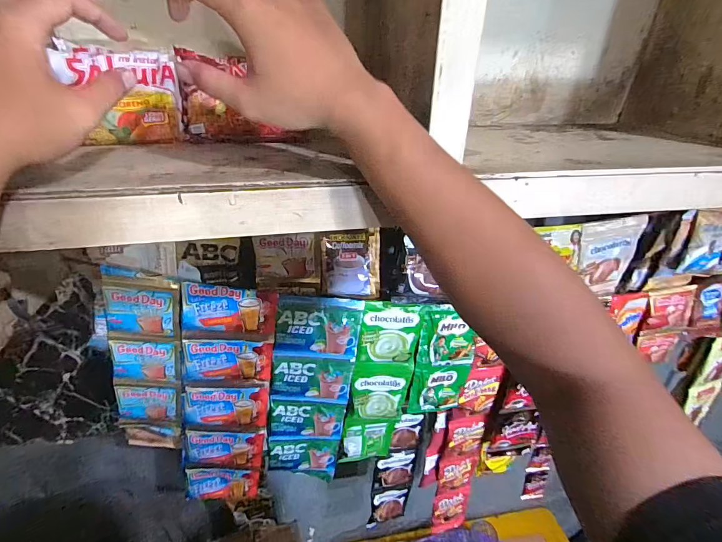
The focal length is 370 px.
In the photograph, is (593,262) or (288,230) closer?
(288,230)

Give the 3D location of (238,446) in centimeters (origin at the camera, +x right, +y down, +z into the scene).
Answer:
(-19.4, 27.8, 59.1)

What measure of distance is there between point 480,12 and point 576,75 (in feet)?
1.247

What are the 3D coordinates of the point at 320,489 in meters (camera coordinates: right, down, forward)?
(-0.110, 0.599, 1.022)

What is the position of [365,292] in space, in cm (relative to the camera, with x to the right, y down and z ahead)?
(0.5, 2.9, 49.6)

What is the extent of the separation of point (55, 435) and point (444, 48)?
3.046ft

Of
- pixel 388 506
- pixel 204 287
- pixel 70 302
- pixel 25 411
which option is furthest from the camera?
pixel 388 506

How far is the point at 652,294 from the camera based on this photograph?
617 mm

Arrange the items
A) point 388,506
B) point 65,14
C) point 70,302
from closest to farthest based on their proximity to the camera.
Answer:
1. point 65,14
2. point 70,302
3. point 388,506

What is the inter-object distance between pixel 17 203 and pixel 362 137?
24.4 centimetres

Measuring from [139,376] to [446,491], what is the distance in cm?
63.3

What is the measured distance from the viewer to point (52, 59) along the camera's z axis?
1.231 ft

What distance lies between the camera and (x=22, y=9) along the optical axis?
0.742 feet

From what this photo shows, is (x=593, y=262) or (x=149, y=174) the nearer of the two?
(x=149, y=174)

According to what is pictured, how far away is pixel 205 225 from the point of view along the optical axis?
289mm

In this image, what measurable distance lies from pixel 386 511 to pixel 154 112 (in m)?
0.856

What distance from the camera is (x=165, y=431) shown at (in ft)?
1.886

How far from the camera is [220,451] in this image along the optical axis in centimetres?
59.0

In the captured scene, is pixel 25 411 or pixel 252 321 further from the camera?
pixel 25 411

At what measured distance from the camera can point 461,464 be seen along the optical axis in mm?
749

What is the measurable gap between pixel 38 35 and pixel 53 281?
0.281 meters

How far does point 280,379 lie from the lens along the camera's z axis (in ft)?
1.814

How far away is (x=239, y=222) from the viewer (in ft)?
0.963
